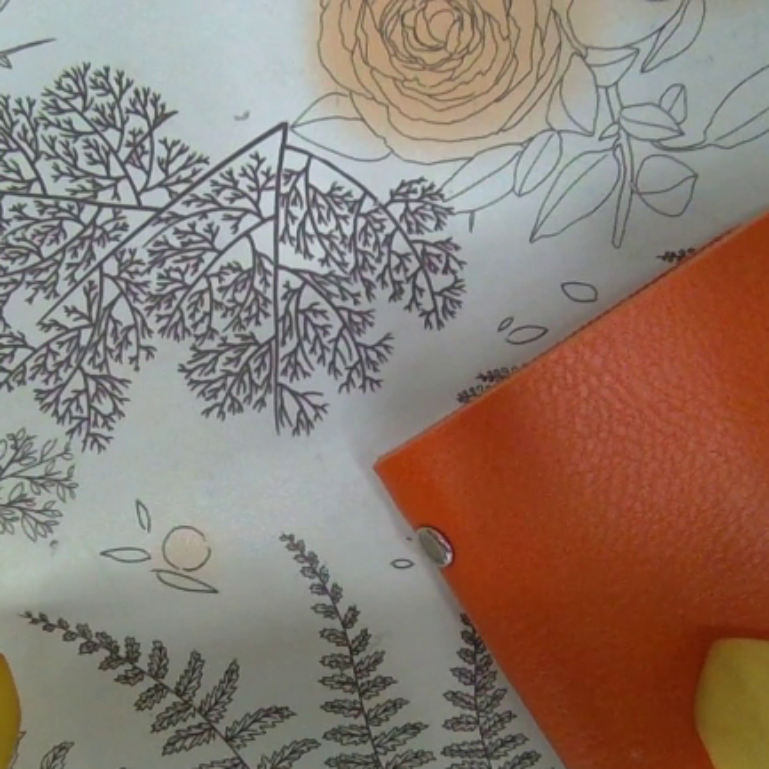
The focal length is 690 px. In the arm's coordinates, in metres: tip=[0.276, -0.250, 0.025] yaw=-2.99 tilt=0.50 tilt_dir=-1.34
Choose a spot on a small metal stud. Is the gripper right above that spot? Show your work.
Small metal stud: pixel (436, 546)
Where the gripper would land: (361, 654)
Error right in the picture: about 0.011 m
Error up in the picture: about 0.018 m
Picture right, in the arm's axes = (cos(yaw), sin(yaw)) = (cos(-2.99), sin(-2.99)) = (-0.989, -0.151)
Picture up, in the arm's axes = (-sin(yaw), cos(yaw)) = (0.151, -0.989)
Move = error right * picture right + error up * picture up = 0.011 * (-0.989, -0.151) + 0.018 * (0.151, -0.989) = (-0.008, -0.019) m
Goal = tip + move = (0.276, -0.250) + (-0.008, -0.019) = (0.268, -0.269) m
Distance to move = sqrt((-0.008)^2 + (-0.019)^2) = 0.021 m
Lined up (within 0.02 m)? 0.021 >= 0.02, so no
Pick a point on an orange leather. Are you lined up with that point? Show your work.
Orange leather: pixel (684, 480)
Where the gripper would land: (361, 654)
Error right in the picture: about 0.043 m
Error up in the picture: about 0.027 m
Picture right, in the arm's axes = (cos(yaw), sin(yaw)) = (cos(-2.99), sin(-2.99)) = (-0.989, -0.151)
Picture up, in the arm's axes = (-sin(yaw), cos(yaw)) = (0.151, -0.989)
Move = error right * picture right + error up * picture up = 0.043 * (-0.989, -0.151) + 0.027 * (0.151, -0.989) = (-0.038, -0.033) m
Goal = tip + move = (0.276, -0.250) + (-0.038, -0.033) = (0.238, -0.283) m
Distance to move = sqrt((-0.038)^2 + (-0.033)^2) = 0.050 m
Lined up (within 0.02 m)? 0.050 >= 0.02, so no
